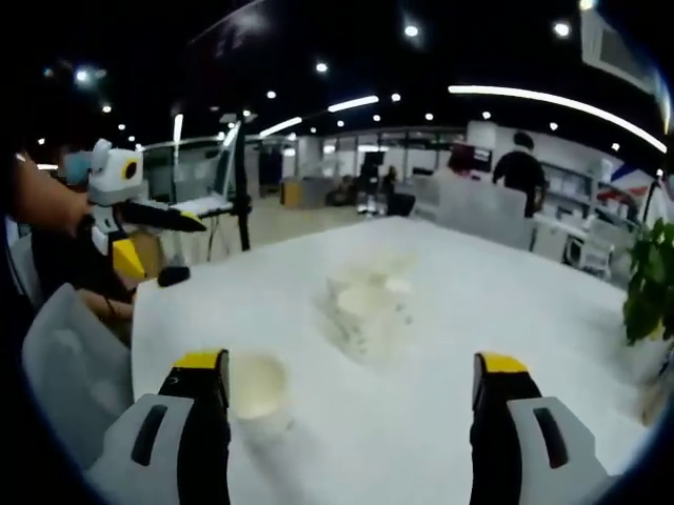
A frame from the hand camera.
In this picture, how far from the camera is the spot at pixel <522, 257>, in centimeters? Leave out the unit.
68.8
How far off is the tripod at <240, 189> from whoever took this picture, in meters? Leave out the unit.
0.691
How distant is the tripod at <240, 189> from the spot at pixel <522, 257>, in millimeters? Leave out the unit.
1095
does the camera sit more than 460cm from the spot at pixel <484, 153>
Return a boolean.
False
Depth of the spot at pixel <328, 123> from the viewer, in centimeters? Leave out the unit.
514.4
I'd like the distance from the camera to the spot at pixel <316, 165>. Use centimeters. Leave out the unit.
551.9
